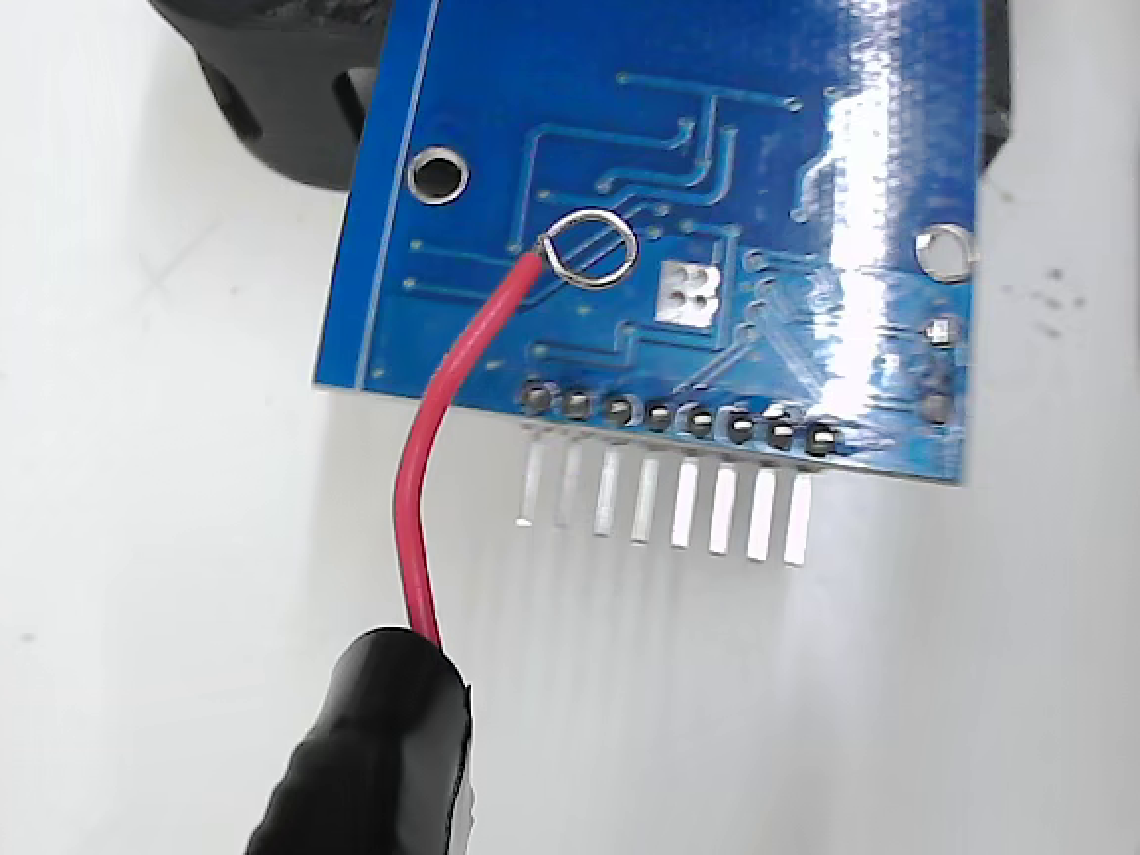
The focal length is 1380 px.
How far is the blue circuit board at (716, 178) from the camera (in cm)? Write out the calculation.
Actual size ≈ 8.9 cm
Edge pixels: (361, 158), (974, 193)
Apparent size = sqrt((974 - 361)^2 + (193 - 158)^2) = 614 px
Distance from the camera = focal length * actual size / apparent size = 1380 * 8.9 / 614 = 20.0 cm
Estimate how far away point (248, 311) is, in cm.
27.6
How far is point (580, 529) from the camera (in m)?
0.263
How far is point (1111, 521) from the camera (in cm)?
25.7
